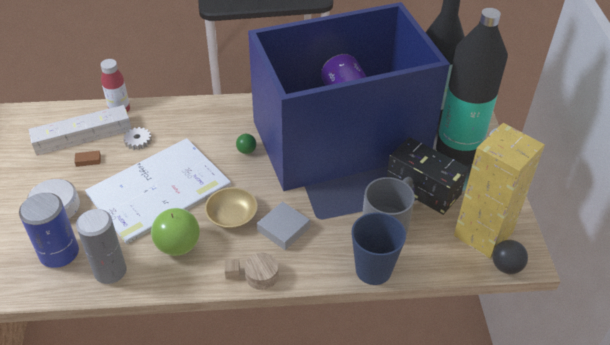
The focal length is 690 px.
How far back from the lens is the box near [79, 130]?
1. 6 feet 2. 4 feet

2. 4 feet

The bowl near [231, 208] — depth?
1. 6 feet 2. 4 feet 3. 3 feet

2. 4 feet

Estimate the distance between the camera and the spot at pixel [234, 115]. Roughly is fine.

5 feet

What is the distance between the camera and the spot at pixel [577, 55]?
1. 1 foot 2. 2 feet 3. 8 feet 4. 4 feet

4. 4 feet

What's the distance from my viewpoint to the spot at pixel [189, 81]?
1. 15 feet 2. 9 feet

2. 9 feet

